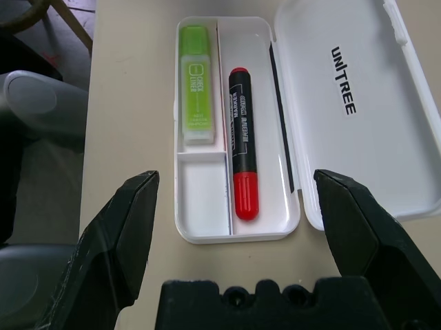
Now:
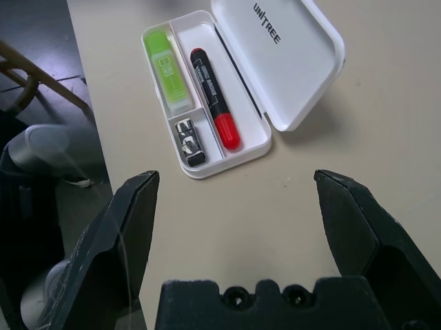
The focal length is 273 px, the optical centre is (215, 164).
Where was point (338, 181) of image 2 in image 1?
on the gripper
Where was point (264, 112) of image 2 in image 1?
[299, 189]
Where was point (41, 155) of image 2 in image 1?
[18, 111]
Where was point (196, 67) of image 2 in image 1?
[233, 93]
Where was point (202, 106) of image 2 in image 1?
[224, 150]
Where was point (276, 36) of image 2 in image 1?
[351, 104]
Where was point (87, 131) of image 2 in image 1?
[81, 97]
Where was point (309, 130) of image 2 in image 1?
hidden
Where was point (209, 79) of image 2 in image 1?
[244, 117]
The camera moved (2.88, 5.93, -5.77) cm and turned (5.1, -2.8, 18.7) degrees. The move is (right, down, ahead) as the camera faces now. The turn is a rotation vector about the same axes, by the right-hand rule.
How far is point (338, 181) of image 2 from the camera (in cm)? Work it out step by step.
Same point in image 1: it moves with the camera, so can't triangulate
Depth ≈ 10.0 cm
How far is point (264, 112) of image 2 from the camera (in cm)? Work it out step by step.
Same point in image 1: (299, 189)
Lens distortion: small
Without the rotation = (299, 189) rotated by (-5.1, 2.8, -18.7) degrees = (322, 183)
Parallax in y = 183 - 112 = 71 px
Pixels from centre = 183 - 164 = 19 px
Depth = (focal length × move down - pixels from centre × move ahead) / parallax = (273 × 5.93 - 19 × (-5.77)) / 71 = (1618.89 - (-109.63)) / 71 = 1728.52 / 71 = 24.3 cm
